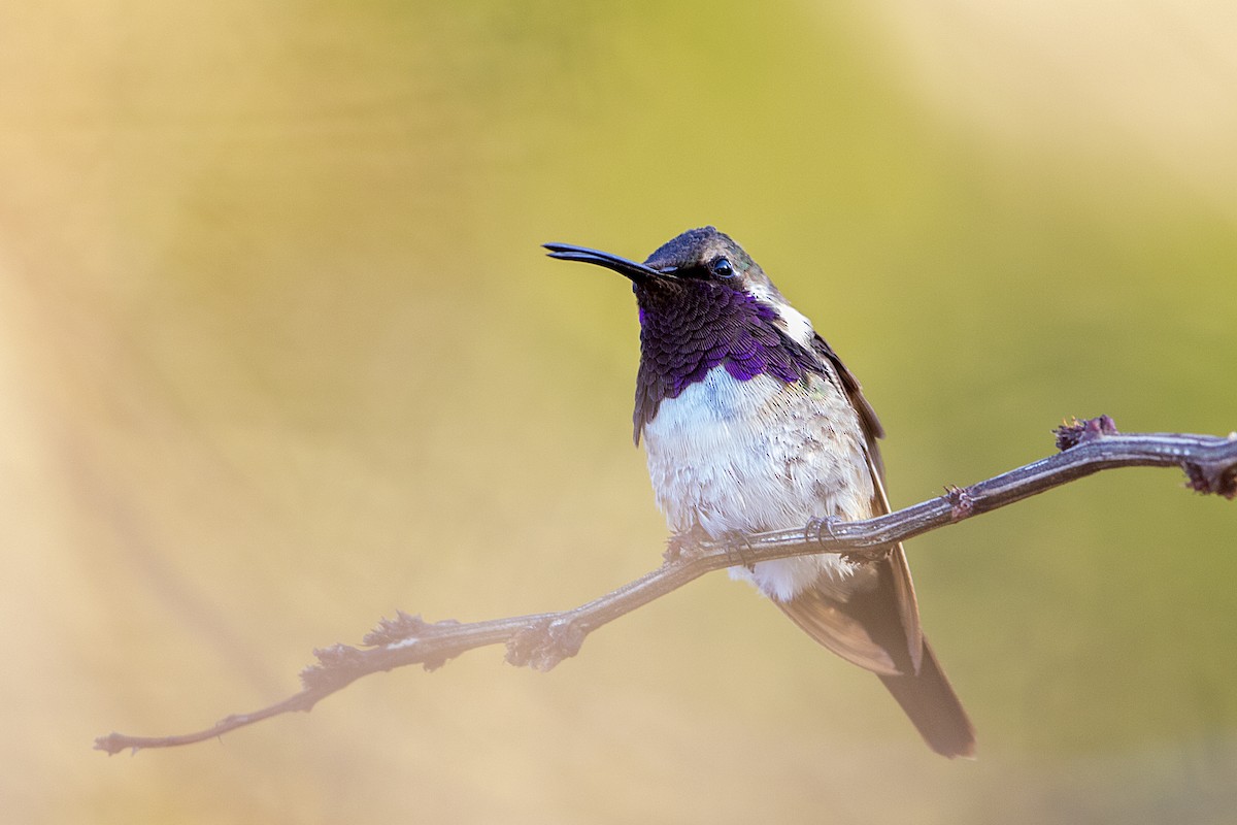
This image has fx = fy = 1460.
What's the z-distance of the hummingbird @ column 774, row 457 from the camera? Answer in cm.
It's about 20cm away.
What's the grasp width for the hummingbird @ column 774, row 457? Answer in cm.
It measures about 3cm.
